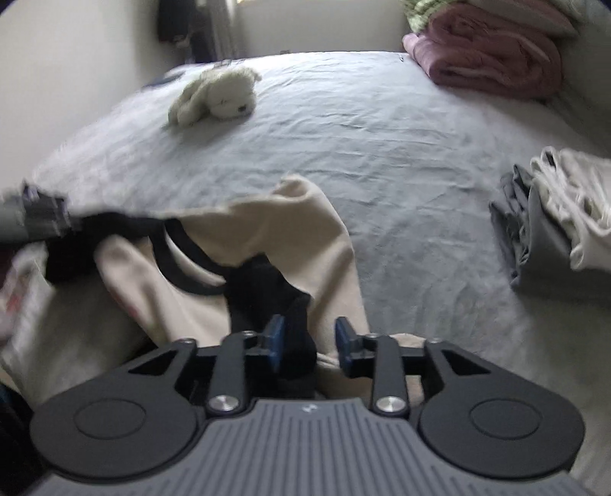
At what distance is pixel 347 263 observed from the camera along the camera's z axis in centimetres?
25.6

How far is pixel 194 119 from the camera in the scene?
60.4 cm

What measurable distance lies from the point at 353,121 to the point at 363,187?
22.9 cm

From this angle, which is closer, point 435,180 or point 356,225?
point 356,225

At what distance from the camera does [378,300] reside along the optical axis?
0.24 metres

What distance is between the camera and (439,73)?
2.240 ft

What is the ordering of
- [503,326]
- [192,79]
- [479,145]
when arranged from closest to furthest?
[503,326] < [479,145] < [192,79]

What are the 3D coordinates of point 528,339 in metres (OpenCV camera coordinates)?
(0.196, 0.078, 0.187)

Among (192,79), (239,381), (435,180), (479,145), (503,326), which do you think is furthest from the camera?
(192,79)

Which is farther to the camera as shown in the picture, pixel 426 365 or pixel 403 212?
pixel 403 212

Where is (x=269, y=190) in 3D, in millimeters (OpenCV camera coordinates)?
(-50, -83, 368)

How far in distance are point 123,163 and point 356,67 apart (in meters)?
0.85

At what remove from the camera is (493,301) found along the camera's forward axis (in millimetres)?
220

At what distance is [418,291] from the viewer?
0.24 metres

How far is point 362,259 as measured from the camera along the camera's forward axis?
27.2 cm

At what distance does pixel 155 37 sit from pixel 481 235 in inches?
111.86

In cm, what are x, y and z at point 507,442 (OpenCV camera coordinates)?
(4.0, 3.9, 3.7)

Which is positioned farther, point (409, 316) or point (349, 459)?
point (409, 316)

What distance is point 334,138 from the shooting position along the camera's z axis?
18.14 inches

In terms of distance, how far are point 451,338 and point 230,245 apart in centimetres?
22.9

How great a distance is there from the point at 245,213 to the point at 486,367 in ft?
0.86

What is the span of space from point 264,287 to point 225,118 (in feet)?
1.78

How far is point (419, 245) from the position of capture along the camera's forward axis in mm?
276
